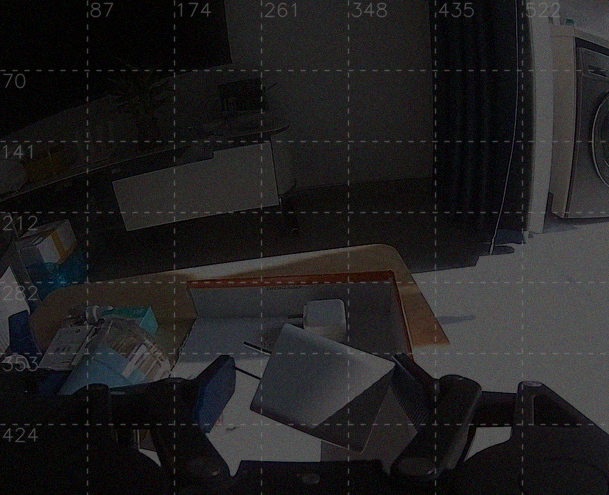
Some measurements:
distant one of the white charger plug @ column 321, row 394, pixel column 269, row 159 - Pixel column 269, row 159.
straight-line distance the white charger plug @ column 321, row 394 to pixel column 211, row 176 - 1.182m.
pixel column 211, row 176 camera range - 1.206m.
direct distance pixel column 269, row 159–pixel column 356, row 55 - 0.675m.
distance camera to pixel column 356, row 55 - 1.411m.
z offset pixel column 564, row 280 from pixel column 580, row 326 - 0.179m.
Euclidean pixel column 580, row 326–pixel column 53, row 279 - 1.766m.
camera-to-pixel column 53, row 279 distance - 1.106m.
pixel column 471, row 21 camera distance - 0.972m.
